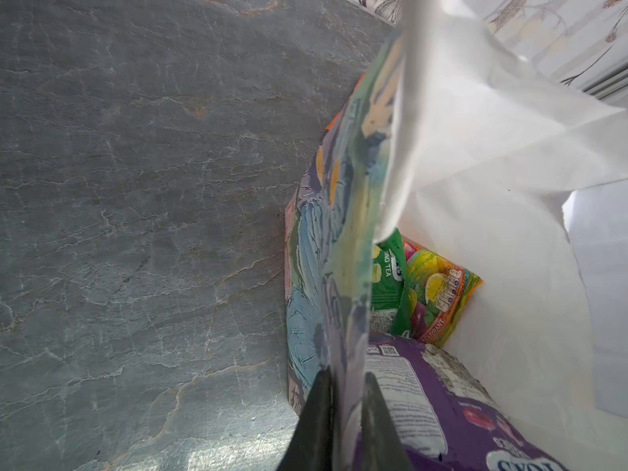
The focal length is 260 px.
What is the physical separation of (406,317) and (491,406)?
94mm

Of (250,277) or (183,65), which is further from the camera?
(183,65)

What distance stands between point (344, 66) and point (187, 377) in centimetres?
43.4

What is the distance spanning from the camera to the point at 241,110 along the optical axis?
1.096 ft

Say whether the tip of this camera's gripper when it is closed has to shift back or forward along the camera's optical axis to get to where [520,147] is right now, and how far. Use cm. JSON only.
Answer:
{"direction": "forward", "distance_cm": 3.2}

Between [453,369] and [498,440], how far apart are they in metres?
0.06

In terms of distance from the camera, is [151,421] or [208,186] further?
[208,186]

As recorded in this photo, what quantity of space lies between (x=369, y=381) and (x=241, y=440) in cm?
24.8

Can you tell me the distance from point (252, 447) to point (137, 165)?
0.929ft

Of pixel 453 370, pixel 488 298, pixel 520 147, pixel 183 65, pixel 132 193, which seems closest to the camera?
pixel 520 147

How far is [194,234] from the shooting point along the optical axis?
0.949 feet

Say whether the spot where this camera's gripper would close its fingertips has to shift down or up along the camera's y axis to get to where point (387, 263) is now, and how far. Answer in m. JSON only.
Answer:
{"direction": "up", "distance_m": 0.026}

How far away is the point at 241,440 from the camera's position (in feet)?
0.88

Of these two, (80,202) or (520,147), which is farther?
(80,202)

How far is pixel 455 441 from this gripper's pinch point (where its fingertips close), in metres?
0.08

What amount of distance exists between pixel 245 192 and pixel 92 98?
0.520 feet

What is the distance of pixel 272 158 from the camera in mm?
336

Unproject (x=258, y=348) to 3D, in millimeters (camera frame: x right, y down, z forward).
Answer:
(-56, 112, 288)

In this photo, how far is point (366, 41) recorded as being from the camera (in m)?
0.44

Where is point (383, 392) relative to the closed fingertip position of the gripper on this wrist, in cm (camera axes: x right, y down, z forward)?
(2.7, 3.1, 4.8)

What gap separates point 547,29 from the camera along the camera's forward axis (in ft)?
1.61

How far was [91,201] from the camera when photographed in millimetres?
266

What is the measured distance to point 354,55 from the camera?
1.388ft

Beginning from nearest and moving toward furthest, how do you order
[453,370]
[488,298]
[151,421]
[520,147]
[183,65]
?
[520,147], [453,370], [488,298], [151,421], [183,65]

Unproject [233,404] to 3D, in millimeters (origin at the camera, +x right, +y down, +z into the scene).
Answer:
(-76, 155, 272)

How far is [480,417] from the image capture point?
0.447ft

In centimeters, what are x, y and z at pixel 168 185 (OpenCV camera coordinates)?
(-14.6, -4.9, 29.1)
